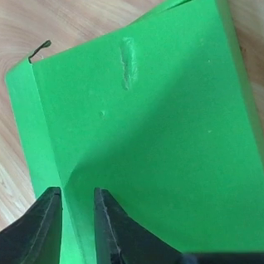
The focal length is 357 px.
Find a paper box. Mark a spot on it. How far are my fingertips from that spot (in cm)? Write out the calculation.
Where the fingertips would meet: pixel (65, 195), depth ≈ 14.9 cm
Paper box: pixel (164, 139), depth ≈ 13.8 cm
Ahead = object depth - fingertip depth = 13.8 - 14.9 = -1.1 cm
Right of the fingertips ≈ 3.9 cm
Down from the fingertips ≈ -2.3 cm
Straight-line distance = √(ahead² + right² + down²) = √((-1.1)² + 3.9² + (-2.3)²) = 4.7 cm
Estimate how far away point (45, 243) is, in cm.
9.0
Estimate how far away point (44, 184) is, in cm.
16.6
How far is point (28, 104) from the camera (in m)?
0.167
